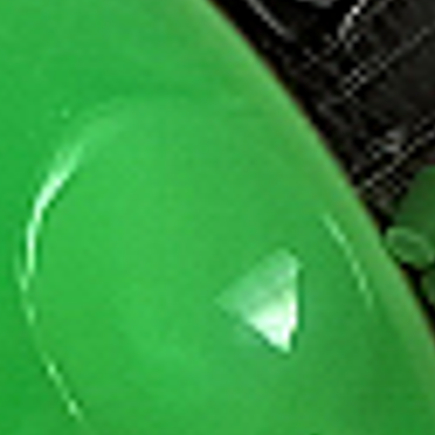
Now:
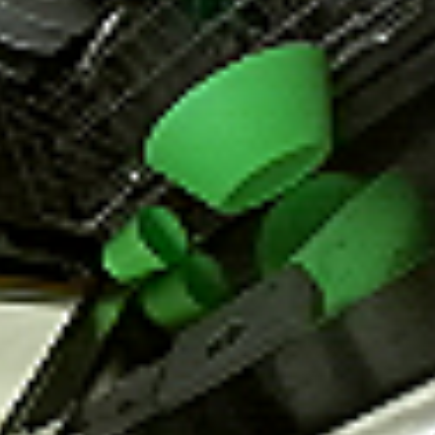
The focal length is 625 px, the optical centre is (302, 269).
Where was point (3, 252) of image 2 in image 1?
hidden
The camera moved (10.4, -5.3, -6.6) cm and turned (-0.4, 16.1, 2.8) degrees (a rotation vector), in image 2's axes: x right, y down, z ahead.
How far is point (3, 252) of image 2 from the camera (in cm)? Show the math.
Same point in image 1: hidden, so can't triangulate
Depth ≈ 62.8 cm
